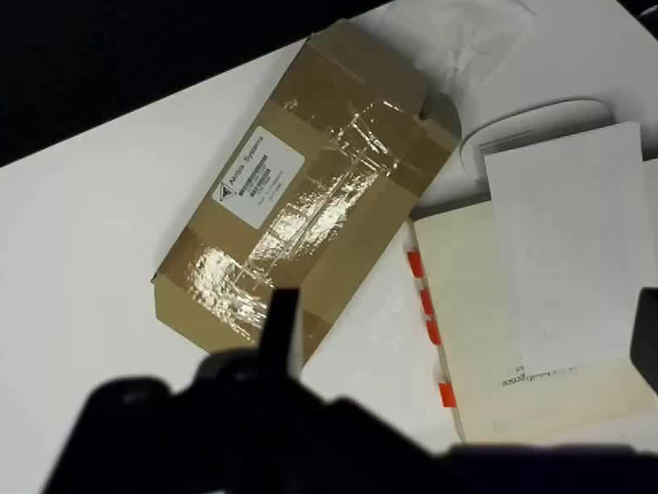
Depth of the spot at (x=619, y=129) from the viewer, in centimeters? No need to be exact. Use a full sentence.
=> The spot at (x=619, y=129) sits 54 cm from the camera.
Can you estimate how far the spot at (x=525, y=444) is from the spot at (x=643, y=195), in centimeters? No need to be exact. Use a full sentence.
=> A straight line from the spot at (x=643, y=195) to the spot at (x=525, y=444) would be 26 cm long.
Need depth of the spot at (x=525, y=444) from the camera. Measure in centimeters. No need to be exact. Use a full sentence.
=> The distance from the camera to the spot at (x=525, y=444) is 59 cm.
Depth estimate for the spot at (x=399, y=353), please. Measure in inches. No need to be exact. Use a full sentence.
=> From where the picture was taken, the spot at (x=399, y=353) is about 25 in away.
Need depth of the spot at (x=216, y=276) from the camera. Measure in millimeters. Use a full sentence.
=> Looking through the camera, the spot at (x=216, y=276) is about 554 mm away.
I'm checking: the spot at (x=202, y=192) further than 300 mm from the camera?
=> Yes
